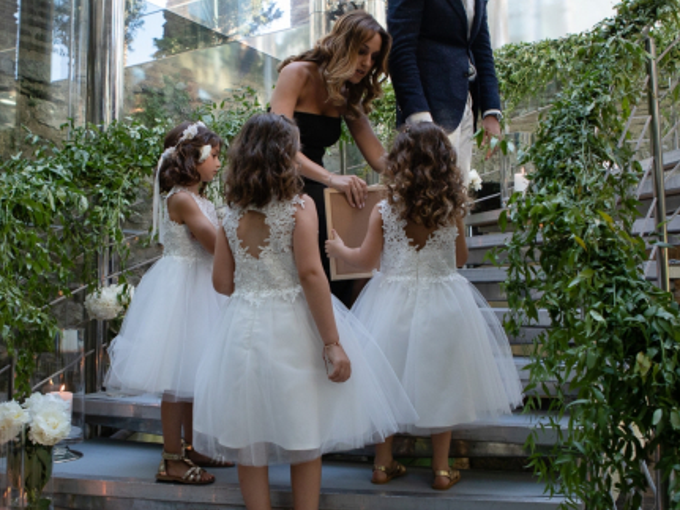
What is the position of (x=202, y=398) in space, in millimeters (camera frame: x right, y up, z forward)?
(-467, -487, 2515)

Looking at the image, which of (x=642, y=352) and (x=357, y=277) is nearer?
(x=642, y=352)

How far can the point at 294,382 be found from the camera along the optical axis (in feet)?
7.91

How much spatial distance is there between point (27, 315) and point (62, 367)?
4.16 ft

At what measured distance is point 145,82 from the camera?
520 cm

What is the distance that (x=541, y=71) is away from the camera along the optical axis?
7.69 metres

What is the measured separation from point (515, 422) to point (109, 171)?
219cm

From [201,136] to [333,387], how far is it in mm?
1268

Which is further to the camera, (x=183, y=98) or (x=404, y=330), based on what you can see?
(x=183, y=98)

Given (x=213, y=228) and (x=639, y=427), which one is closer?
(x=639, y=427)

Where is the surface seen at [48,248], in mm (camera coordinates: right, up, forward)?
(-1285, 28, 3201)

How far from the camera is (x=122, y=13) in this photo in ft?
16.4

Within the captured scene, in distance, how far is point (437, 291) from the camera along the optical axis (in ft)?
9.44

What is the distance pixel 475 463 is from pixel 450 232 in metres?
0.99

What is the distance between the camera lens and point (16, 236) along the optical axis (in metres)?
2.72

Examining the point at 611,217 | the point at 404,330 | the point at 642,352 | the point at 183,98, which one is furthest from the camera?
the point at 183,98

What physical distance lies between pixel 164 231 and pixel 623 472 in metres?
2.06

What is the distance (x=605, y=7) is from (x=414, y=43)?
677 centimetres

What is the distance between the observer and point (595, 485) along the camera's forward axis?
2.18 meters

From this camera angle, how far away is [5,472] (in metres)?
2.64

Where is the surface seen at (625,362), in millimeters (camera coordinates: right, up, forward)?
(726, -273, 1975)

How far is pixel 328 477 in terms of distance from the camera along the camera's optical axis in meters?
3.02

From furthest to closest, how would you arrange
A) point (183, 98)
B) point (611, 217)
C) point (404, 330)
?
point (183, 98) > point (404, 330) > point (611, 217)
